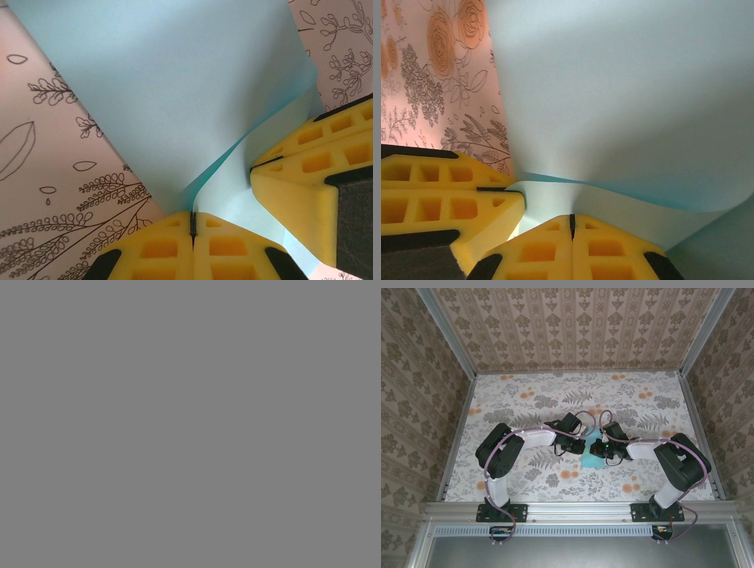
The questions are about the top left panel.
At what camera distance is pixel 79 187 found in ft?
0.251

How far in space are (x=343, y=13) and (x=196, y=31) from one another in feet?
0.288

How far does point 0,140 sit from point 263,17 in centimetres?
10.8

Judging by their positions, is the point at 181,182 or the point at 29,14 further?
the point at 181,182

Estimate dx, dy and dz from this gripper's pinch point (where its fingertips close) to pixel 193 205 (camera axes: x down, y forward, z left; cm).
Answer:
(-0.7, 0.1, 0.0)

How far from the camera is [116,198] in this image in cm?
8.2

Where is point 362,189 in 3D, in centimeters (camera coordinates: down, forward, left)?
(1.3, 6.0, -4.7)

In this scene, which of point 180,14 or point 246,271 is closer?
point 246,271

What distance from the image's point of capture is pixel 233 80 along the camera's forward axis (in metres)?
0.095

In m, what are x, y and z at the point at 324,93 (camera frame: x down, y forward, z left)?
(-0.025, 0.120, -0.072)

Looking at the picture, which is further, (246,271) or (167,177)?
(167,177)

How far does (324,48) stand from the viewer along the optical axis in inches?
4.55

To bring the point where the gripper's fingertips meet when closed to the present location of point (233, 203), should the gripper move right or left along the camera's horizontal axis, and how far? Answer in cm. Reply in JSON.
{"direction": "right", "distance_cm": 1.9}

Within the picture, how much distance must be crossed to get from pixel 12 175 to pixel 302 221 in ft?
0.313

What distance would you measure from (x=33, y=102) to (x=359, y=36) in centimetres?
16.1

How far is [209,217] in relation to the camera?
0.083m

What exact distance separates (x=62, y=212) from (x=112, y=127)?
3.3cm

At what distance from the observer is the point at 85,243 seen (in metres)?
0.080

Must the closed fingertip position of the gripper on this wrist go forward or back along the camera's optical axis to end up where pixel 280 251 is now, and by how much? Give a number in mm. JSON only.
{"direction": "back", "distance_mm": 33}

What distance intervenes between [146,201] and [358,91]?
0.135 m

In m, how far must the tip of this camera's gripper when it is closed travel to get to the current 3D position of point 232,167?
0.029

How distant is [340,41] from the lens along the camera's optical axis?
12.0 centimetres

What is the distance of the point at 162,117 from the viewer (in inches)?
3.35

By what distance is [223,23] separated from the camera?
0.091 meters

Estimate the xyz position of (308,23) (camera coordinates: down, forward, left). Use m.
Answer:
(-0.057, 0.109, -0.058)
